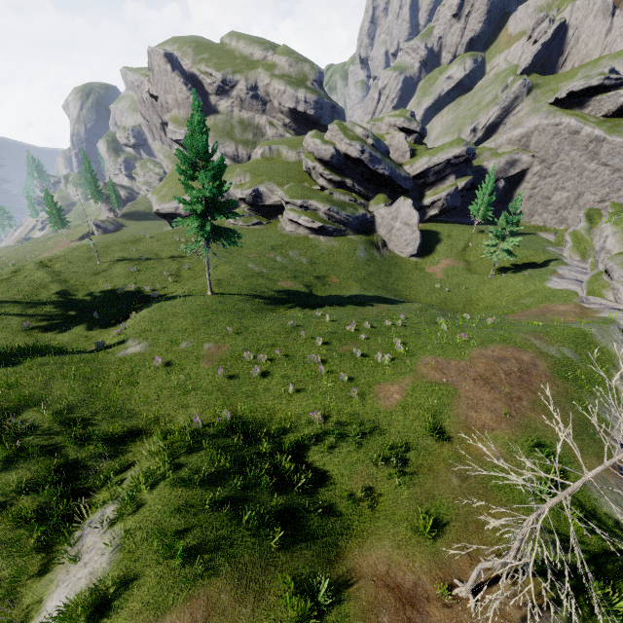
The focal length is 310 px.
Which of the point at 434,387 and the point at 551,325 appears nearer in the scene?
the point at 434,387

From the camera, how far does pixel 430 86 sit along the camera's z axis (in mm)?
79875

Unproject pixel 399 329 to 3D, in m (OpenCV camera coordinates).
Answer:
(7.20, 1.47, 25.47)

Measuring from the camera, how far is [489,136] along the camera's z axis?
65.6m

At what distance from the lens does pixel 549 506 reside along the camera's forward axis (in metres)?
5.81

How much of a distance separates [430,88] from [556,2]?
30.5m

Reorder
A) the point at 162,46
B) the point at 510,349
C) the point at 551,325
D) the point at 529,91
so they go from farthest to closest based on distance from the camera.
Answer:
the point at 162,46, the point at 529,91, the point at 551,325, the point at 510,349

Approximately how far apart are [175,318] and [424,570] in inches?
840

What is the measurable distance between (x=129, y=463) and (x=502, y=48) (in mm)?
108909

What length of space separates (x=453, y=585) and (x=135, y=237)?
157 ft

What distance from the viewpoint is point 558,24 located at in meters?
63.6

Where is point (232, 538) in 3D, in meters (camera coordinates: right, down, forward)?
(-2.44, 6.98, 9.56)

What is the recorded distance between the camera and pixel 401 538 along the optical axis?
10.0 m

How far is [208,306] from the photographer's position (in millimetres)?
26125

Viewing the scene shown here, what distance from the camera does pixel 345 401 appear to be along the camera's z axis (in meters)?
16.5

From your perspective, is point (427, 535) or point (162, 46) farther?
point (162, 46)

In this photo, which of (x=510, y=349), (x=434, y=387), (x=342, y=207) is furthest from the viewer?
(x=342, y=207)

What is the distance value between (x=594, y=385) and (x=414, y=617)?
17745 mm

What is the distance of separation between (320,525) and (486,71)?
10439 centimetres

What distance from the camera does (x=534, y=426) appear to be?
47.9ft

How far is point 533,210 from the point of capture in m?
58.7

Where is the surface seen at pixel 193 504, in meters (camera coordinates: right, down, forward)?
(-3.91, 6.38, 10.29)

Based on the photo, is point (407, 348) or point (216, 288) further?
point (216, 288)
